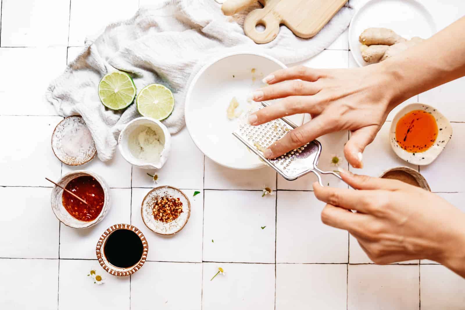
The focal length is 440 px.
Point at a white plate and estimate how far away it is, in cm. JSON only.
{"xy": [217, 103], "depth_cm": 63.4}
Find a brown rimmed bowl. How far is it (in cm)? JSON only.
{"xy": [63, 211], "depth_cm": 62.2}
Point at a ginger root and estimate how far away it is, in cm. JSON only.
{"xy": [383, 44], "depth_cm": 62.2}
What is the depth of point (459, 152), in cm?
64.9
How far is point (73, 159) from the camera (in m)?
0.633
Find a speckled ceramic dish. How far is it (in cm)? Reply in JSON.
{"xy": [433, 148], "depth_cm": 62.6}
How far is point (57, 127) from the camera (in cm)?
63.0
